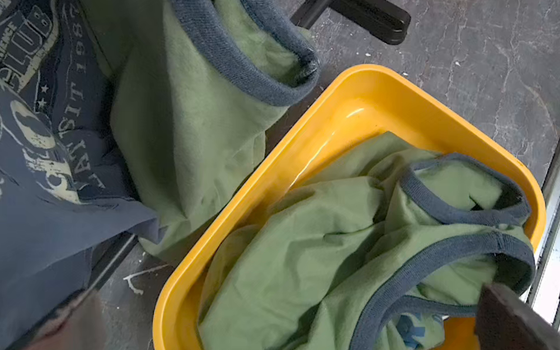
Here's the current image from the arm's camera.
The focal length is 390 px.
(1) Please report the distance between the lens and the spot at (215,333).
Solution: Around 35.8 cm.
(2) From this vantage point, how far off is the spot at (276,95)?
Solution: Around 19.5 cm.
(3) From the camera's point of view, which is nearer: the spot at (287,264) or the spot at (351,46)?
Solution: The spot at (287,264).
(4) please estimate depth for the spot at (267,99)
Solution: Around 19.7 cm.
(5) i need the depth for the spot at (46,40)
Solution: Around 31.7 cm.
